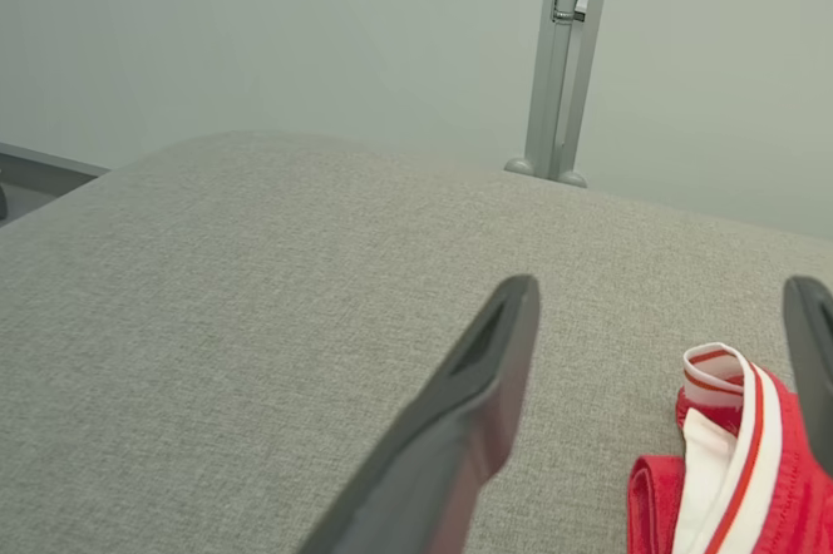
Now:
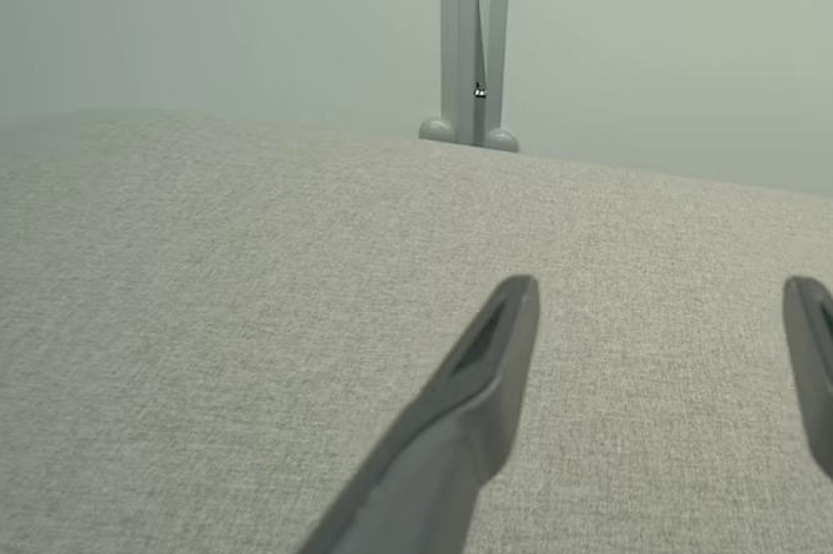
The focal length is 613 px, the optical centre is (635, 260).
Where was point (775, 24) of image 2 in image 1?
[820, 99]
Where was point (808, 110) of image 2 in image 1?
out of view
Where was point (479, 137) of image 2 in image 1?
[554, 176]
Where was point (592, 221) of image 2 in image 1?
[659, 245]
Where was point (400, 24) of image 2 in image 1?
[499, 78]
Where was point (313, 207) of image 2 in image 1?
[450, 215]
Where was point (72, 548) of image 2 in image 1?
[315, 411]
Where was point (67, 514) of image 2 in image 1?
[309, 392]
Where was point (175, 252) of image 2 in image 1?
[356, 237]
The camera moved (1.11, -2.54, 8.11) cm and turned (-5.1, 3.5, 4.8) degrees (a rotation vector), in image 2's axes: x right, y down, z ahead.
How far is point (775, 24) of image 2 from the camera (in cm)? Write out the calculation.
In image 1: (820, 99)
Lens distortion: small
With the camera's turn undone = (820, 99) rotated by (5.1, -3.5, -4.8) degrees = (768, 29)
Shift in x = 768 − 775 = -7 px, too small to triangulate
Depth by eye ≈ 61.0 cm
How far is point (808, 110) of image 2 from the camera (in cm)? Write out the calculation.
In image 1: out of view, so can't triangulate
Depth by eye ≈ 65.8 cm
